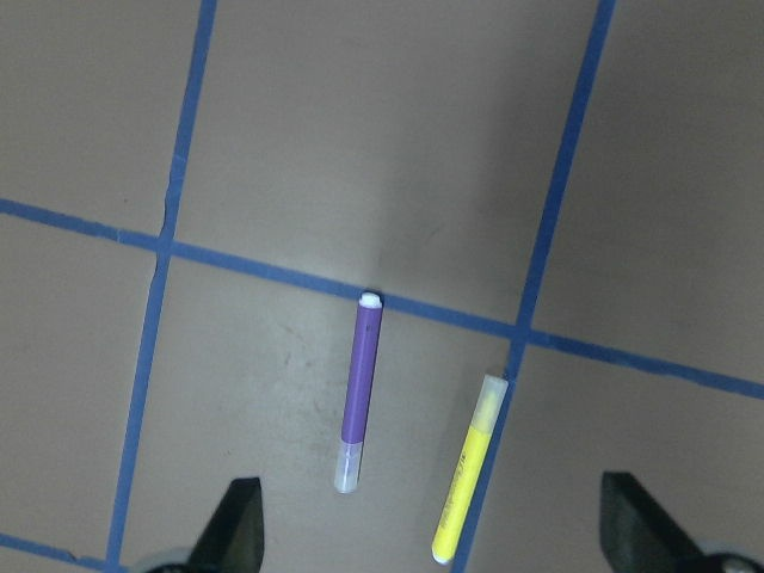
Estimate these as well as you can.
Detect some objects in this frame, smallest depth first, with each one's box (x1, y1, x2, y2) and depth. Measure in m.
purple marker: [334, 292, 382, 493], 0.356 m
yellow marker: [432, 375, 509, 565], 0.363 m

